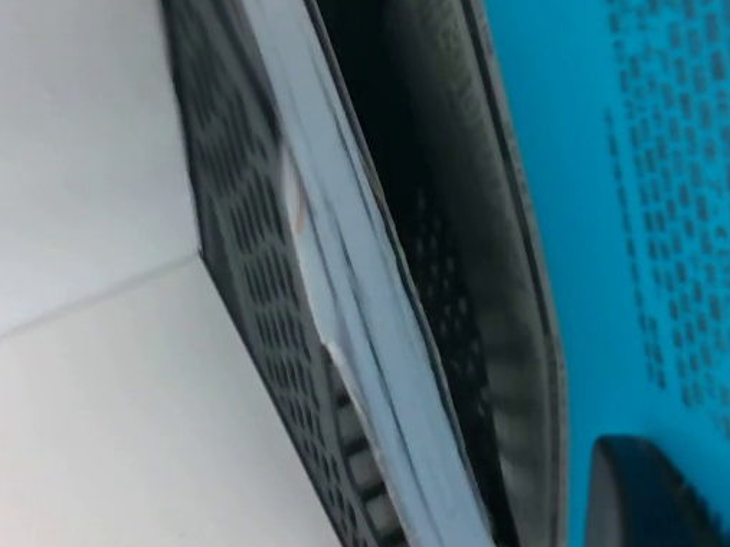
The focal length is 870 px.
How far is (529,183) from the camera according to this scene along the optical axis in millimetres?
137

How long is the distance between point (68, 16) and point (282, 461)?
253 mm

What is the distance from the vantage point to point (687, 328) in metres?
0.096

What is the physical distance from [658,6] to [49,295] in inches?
16.40

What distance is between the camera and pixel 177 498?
0.445 meters

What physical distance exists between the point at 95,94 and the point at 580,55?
0.270 meters

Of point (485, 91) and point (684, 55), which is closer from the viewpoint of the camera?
point (684, 55)

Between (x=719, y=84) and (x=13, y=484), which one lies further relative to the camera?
(x=13, y=484)

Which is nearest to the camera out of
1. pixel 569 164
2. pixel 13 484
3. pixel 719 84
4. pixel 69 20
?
pixel 719 84

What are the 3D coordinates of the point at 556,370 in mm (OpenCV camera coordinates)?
(31, 16, 142)

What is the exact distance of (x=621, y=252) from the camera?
0.109 m

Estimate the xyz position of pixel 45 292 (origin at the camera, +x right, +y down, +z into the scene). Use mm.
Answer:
(-164, 10, 452)

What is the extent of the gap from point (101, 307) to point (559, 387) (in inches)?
14.86

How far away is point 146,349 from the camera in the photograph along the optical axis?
471mm

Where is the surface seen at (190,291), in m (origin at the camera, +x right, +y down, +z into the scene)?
(-0.097, 0.010, 0.487)

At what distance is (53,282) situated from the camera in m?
0.450

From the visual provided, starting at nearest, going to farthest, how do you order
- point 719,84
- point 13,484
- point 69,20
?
1. point 719,84
2. point 69,20
3. point 13,484

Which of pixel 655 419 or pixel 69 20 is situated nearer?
pixel 655 419

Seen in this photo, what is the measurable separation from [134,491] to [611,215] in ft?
1.257

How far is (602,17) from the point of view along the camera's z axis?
100 mm

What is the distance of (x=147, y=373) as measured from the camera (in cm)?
46.7

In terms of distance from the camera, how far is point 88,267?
1.498ft

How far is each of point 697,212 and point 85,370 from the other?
1.373ft
